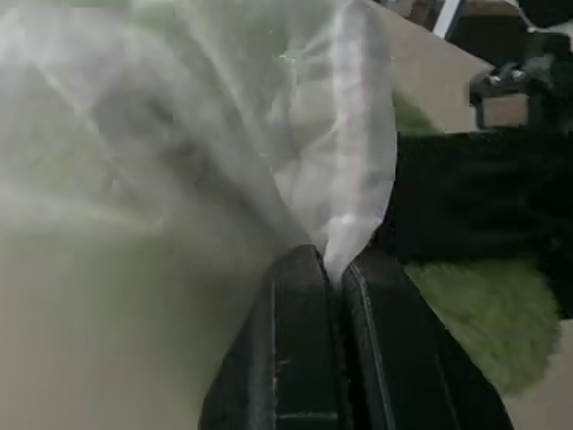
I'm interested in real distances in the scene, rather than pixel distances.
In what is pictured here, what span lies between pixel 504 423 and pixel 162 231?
0.212 feet

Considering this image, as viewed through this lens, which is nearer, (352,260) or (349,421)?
(349,421)

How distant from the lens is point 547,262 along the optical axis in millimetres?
125

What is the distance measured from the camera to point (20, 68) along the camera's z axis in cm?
10.6

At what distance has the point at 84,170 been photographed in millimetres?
105

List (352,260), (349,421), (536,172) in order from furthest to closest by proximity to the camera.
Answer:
(536,172) > (352,260) > (349,421)

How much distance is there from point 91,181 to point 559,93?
9.2 centimetres

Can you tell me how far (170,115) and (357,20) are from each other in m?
0.035

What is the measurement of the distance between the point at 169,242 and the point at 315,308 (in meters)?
0.042

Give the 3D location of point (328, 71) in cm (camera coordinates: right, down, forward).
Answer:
(0.7, -2.3, 10.0)

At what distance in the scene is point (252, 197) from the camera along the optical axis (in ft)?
0.338

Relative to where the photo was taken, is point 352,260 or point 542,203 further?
point 542,203

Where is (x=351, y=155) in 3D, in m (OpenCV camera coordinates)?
(0.010, -0.009, 0.095)

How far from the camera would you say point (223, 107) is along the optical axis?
0.101 meters

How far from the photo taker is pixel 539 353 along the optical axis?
0.395 ft

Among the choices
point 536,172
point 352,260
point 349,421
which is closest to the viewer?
point 349,421

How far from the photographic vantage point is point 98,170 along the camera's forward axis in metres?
0.105

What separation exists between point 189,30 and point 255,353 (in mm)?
58

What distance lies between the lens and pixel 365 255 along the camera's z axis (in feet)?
0.281

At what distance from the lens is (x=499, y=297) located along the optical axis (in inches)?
4.67

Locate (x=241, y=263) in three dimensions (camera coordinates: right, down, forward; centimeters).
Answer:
(-0.8, 0.9, 10.8)

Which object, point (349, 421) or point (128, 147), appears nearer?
point (349, 421)
